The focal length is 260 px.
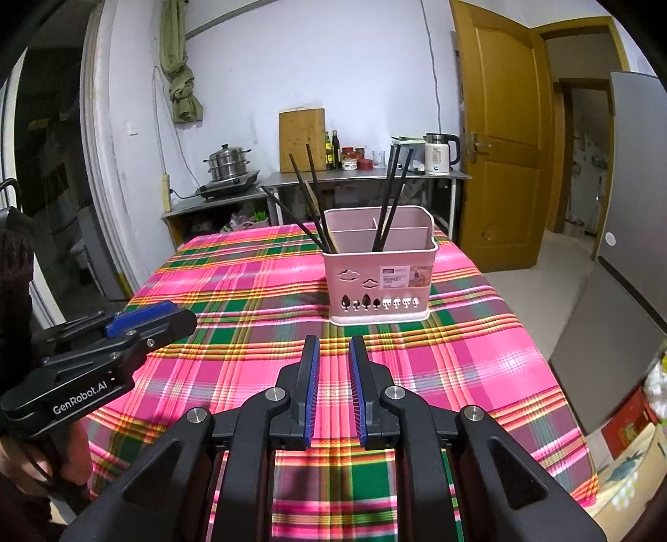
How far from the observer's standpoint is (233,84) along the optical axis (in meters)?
1.37

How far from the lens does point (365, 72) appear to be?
1.36 meters

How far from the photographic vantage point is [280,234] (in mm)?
708

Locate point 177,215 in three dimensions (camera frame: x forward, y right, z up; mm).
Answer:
(1334, -949, 348)

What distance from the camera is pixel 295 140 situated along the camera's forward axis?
1.56 metres

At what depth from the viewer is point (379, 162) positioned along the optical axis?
1593 millimetres

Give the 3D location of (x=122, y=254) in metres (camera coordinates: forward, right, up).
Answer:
(1.097, -1.199, 0.110)

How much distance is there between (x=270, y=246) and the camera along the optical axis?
64.0cm

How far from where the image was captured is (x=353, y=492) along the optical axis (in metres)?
0.16

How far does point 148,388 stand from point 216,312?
0.18 metres

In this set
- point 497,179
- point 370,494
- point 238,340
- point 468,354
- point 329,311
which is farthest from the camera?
point 497,179

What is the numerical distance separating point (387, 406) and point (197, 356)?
33.7 centimetres

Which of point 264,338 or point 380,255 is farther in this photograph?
point 264,338

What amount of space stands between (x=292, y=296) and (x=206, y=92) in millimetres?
1853

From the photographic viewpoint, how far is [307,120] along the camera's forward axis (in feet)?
4.91

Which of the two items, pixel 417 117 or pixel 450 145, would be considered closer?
pixel 450 145

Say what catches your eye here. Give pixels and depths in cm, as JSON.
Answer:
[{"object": "pink-and-green plaid tablecloth", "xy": [249, 292], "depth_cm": 45.8}, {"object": "pink utensil basket", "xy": [378, 275], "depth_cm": 32.4}]

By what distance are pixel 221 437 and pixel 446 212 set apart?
171.0 centimetres
